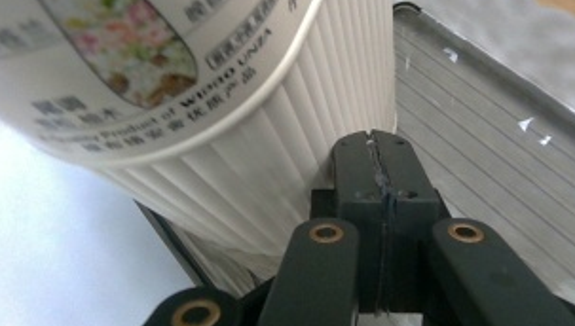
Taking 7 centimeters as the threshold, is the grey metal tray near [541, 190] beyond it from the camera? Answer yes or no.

Yes

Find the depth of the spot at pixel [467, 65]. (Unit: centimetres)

18.9

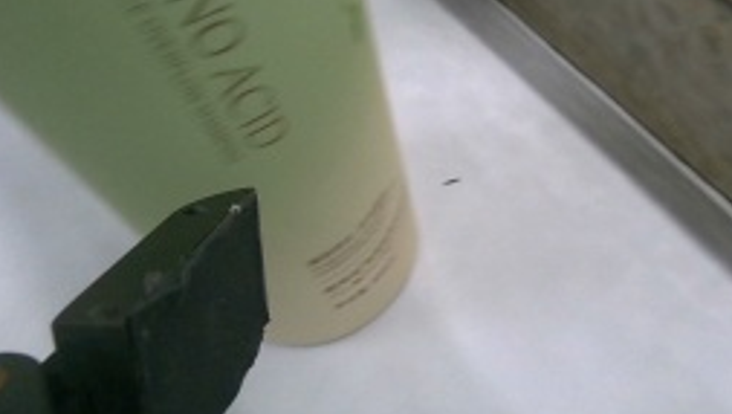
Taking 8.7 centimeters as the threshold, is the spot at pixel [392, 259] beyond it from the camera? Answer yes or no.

Yes

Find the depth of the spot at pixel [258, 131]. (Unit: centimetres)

12.5

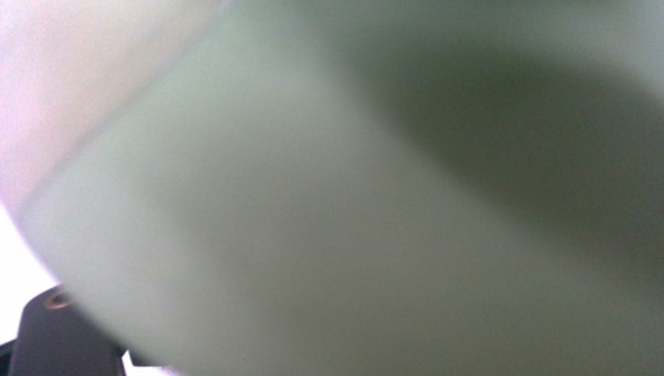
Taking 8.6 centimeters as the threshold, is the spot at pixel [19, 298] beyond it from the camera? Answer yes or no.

Yes

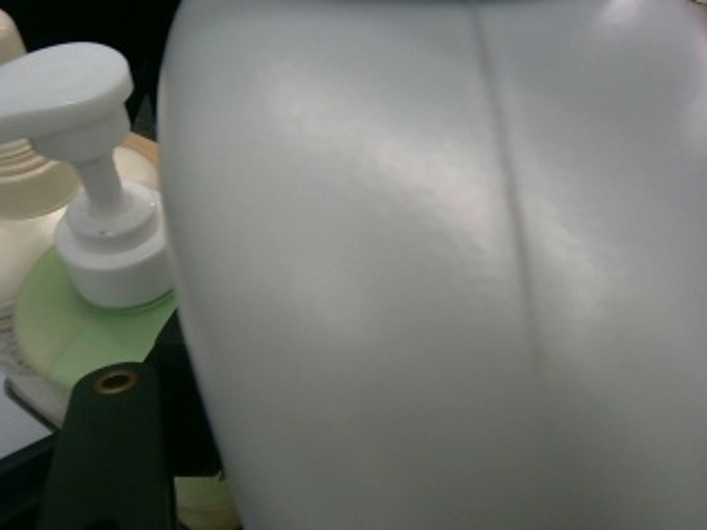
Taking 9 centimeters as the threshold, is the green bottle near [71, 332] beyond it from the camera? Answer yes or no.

Yes

